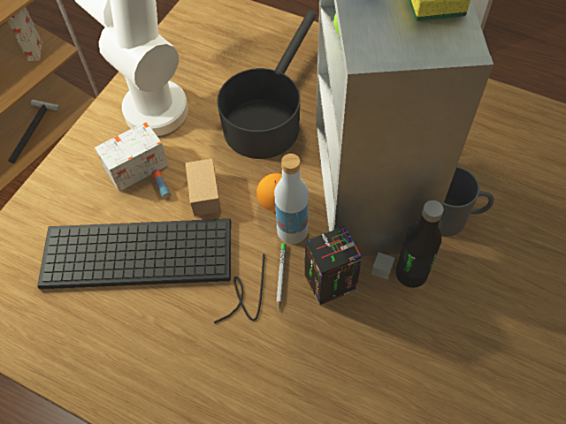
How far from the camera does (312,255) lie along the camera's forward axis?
1.056m

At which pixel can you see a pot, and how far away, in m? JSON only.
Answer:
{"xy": [263, 105], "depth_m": 1.398}

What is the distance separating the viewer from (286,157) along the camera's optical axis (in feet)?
3.421

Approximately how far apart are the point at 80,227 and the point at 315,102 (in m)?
0.565

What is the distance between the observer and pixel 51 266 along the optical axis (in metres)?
1.190

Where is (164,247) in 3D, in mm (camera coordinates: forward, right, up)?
(1205, -226, -68)

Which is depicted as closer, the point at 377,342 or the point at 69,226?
the point at 377,342

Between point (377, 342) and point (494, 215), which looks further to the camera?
point (494, 215)

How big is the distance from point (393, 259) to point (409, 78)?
452 mm

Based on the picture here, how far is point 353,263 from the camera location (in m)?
1.059

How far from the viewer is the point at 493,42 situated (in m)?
2.572

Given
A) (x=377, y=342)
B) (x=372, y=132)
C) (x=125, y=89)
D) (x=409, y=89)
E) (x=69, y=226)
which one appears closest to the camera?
(x=409, y=89)

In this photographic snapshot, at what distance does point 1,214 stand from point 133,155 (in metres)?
0.298

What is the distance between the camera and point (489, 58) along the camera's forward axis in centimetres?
78.5

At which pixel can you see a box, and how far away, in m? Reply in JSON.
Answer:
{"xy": [332, 265], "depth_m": 1.045}

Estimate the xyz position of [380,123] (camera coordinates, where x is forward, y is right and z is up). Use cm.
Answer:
(86.4, 13.3, 12.1)

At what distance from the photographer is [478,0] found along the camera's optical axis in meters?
2.267

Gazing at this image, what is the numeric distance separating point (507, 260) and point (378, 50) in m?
0.577

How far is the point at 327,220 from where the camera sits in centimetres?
123.9
